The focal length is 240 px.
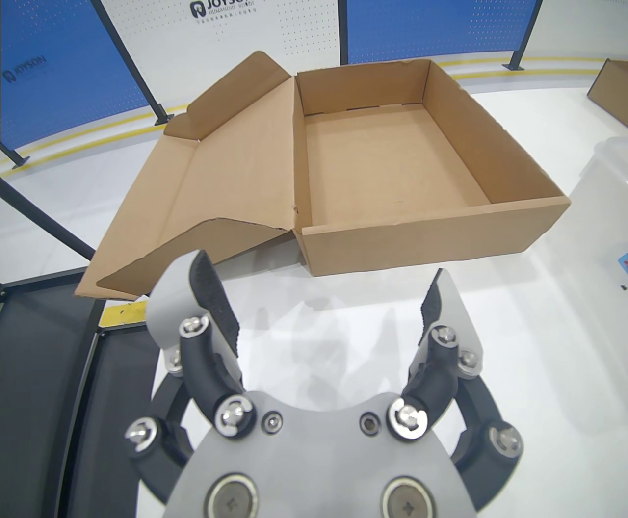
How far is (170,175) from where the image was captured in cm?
36.1

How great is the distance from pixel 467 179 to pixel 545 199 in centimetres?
12.3

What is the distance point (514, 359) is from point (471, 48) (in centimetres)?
241.8

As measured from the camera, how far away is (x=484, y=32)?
150.0cm

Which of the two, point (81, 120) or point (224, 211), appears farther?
point (81, 120)

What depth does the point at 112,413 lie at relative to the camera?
30.5 centimetres

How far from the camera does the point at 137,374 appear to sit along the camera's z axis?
0.332 meters

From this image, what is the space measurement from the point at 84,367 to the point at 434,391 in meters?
0.498

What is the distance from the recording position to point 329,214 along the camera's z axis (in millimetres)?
273

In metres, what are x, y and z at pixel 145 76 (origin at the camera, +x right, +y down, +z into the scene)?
(-1.036, -1.149, 1.371)

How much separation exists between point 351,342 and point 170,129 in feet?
1.461

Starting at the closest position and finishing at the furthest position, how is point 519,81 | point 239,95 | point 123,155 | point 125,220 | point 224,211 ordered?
1. point 224,211
2. point 125,220
3. point 239,95
4. point 123,155
5. point 519,81

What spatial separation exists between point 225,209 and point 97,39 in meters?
1.863

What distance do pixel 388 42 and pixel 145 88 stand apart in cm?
162.6

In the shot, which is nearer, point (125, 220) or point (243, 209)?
point (243, 209)

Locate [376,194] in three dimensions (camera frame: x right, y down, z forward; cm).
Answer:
(7.8, -7.8, 28.0)

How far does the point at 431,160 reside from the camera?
11.85 inches

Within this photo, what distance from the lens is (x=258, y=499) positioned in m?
0.048

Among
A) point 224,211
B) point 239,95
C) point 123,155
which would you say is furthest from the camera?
point 123,155

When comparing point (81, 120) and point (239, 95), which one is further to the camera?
point (81, 120)

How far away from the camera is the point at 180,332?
8.3 centimetres

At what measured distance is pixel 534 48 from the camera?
5.199 feet

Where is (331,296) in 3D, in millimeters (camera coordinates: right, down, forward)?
(19, 34, 221)
